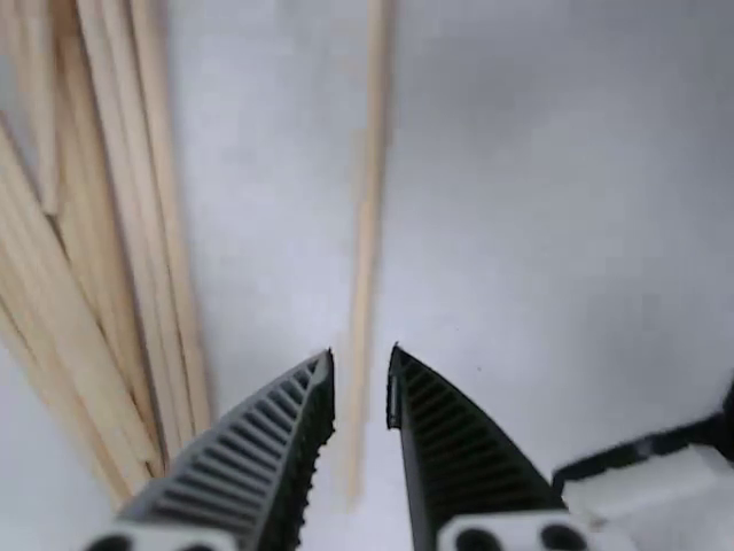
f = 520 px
**depth of the surface at (117, 349)
Use millimetres. A rough figure will do.**
about 165 millimeters

**Could you estimate how far the lone chopstick near (371, 230) is from the camera? Use millimetres. A rough figure will do.**
about 148 millimeters

**Tell me the distance from the viewpoint to the surface at (689, 457). Use millimetres. A rough figure will do.**
about 167 millimeters

**From the camera's point of view, how much farther is the surface at (142, 405) than the surface at (524, 476)? Use millimetres. A rough figure will do.**
about 86 millimeters

**Identify the one closer to the camera: the surface at (674, 173) or the surface at (721, 427).**
the surface at (674, 173)

